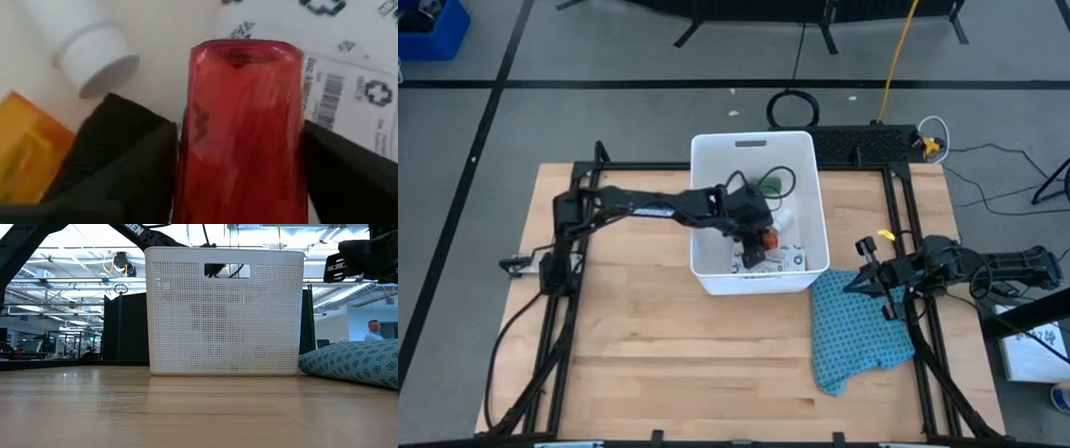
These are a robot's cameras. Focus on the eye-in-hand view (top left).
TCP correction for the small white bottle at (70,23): 3.8 inches left, then 0.7 inches up
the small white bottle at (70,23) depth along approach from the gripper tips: 4.0 inches
